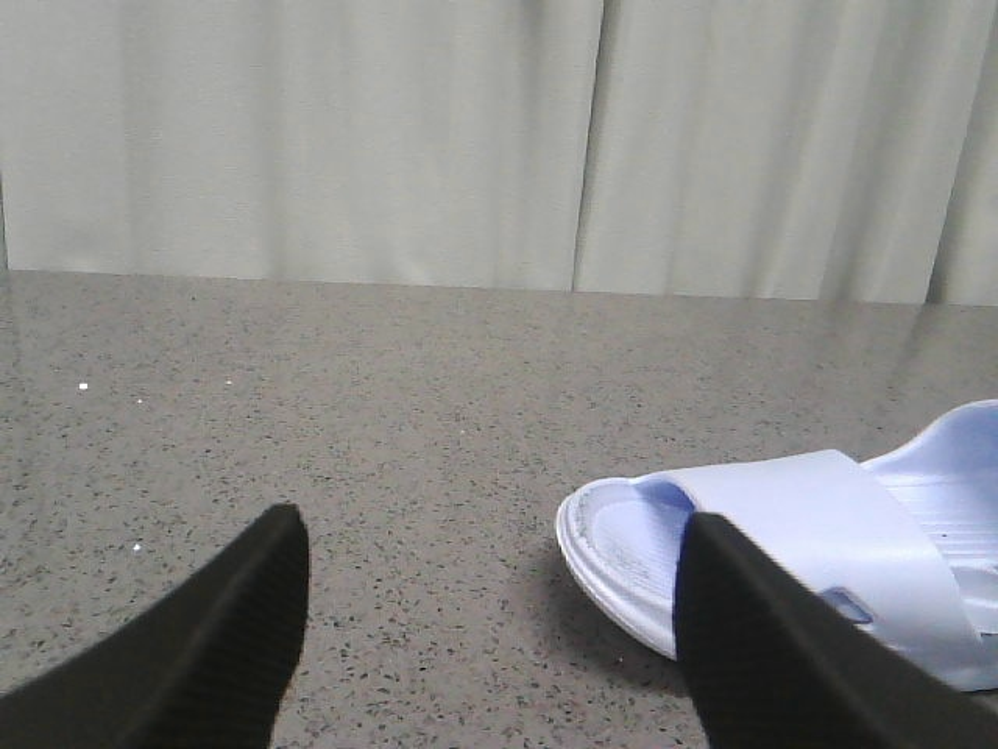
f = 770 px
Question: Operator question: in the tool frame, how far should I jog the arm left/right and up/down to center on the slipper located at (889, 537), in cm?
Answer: Right: 13.7 centimeters and down: 8.5 centimeters.

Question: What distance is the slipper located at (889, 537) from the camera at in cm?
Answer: 26.8 centimeters.

